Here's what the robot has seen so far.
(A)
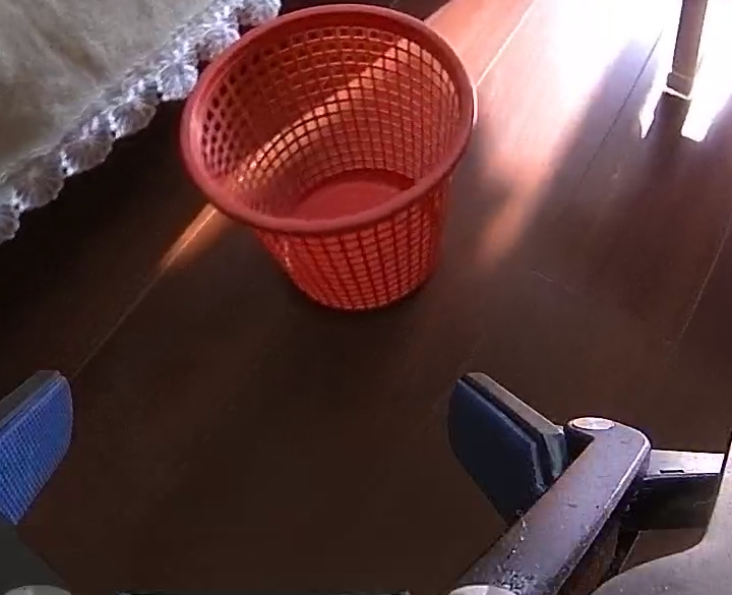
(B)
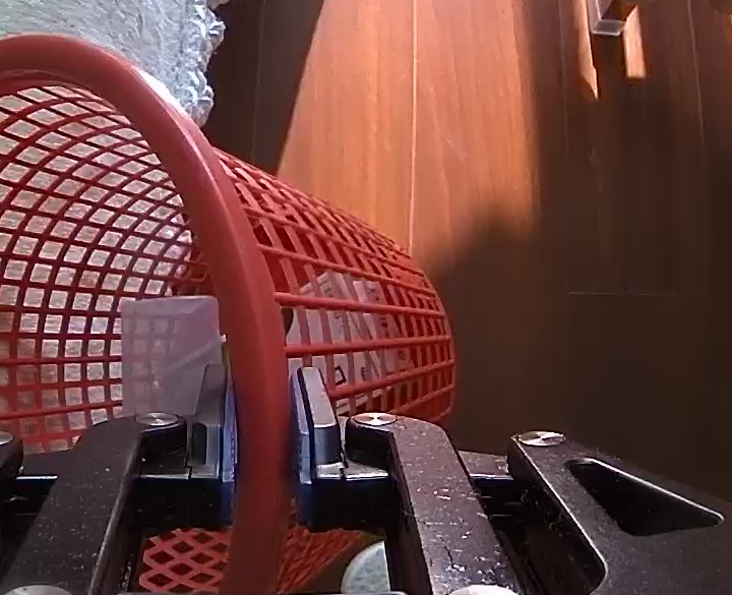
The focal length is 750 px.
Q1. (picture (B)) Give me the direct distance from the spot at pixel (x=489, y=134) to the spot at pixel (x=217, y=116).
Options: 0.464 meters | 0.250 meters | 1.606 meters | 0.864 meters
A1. 0.250 meters

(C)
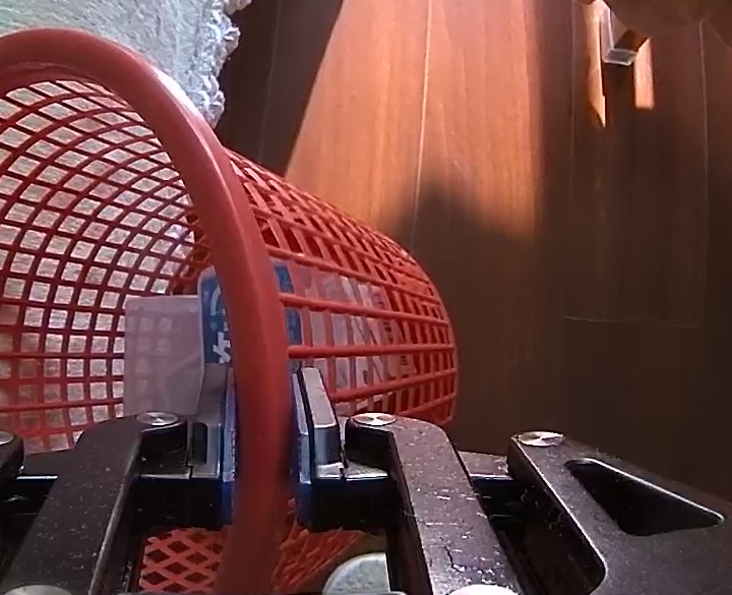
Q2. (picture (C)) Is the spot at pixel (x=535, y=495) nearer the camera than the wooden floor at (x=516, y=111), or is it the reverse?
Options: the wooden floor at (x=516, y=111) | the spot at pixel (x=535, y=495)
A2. the spot at pixel (x=535, y=495)

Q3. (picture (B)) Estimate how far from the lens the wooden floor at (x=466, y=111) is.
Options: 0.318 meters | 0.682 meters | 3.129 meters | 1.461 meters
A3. 0.682 meters

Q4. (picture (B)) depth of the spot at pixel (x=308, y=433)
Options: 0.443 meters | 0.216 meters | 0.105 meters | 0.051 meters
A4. 0.105 meters

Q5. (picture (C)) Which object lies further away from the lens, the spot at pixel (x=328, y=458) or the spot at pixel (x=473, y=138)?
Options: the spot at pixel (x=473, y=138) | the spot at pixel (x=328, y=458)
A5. the spot at pixel (x=473, y=138)

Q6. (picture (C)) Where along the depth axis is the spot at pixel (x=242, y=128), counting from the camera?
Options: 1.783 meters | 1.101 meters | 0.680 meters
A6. 0.680 meters

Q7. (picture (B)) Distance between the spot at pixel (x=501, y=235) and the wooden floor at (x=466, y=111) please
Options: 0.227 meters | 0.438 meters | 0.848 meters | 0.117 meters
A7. 0.117 meters

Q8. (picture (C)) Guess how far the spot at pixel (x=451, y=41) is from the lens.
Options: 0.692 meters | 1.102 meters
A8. 0.692 meters

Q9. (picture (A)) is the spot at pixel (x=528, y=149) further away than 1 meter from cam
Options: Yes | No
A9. No

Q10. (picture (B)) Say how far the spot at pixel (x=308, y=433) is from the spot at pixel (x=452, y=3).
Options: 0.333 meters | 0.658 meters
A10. 0.658 meters

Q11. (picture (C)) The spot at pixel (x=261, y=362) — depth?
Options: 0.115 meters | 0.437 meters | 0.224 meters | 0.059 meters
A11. 0.115 meters

